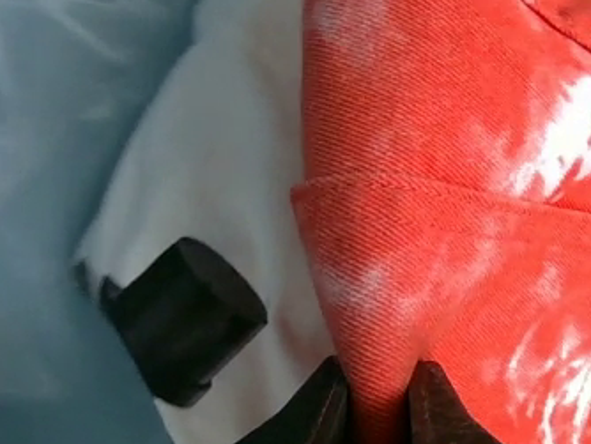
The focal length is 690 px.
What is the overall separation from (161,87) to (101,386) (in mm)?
109

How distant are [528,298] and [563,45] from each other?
0.192ft

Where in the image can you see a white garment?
(236, 163)

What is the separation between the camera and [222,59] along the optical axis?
248 millimetres

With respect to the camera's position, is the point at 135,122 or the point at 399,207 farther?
the point at 135,122

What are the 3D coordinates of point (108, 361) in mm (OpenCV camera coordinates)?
(-66, 51, 257)

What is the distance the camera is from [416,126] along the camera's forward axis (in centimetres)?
13.4

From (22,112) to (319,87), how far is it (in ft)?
0.491

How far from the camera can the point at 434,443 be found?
0.091 metres

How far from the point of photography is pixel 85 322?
25.7cm

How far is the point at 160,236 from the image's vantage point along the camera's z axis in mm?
245

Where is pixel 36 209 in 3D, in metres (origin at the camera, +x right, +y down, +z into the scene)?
(-0.088, -0.003, 0.256)

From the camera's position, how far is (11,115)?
249 mm

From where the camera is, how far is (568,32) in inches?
6.15

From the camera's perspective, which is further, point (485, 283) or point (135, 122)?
point (135, 122)

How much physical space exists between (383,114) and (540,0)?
0.169 feet

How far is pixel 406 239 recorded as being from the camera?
13.0 cm
